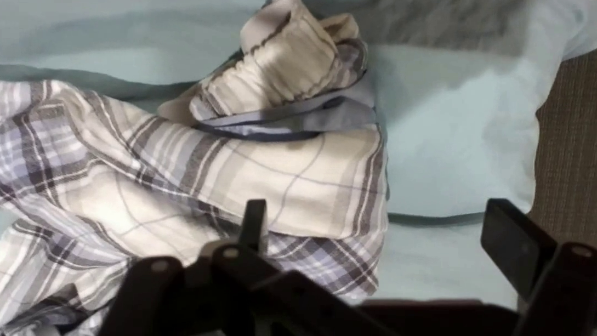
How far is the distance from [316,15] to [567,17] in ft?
0.66

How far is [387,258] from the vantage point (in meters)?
0.34

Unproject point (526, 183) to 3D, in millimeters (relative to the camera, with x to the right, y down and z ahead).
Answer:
(194, 13, 341)

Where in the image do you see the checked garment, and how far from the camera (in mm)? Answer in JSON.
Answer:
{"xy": [157, 204], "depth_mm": 258}

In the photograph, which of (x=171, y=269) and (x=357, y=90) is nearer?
(x=171, y=269)

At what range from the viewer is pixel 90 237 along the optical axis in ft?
1.00

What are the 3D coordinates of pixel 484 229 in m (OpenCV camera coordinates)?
(0.075, 0.025, 0.161)

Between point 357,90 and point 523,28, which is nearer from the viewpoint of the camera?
point 357,90

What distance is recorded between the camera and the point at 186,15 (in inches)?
11.59

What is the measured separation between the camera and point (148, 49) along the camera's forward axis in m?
0.30

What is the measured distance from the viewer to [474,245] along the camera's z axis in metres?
0.34

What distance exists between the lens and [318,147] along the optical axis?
235 millimetres

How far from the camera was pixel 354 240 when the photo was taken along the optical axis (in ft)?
0.87

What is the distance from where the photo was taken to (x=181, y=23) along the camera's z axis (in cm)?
29.6

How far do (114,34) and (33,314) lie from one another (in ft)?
0.82

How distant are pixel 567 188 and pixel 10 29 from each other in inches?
51.34

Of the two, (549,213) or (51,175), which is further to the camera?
(549,213)

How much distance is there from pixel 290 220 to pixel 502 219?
13.1 centimetres
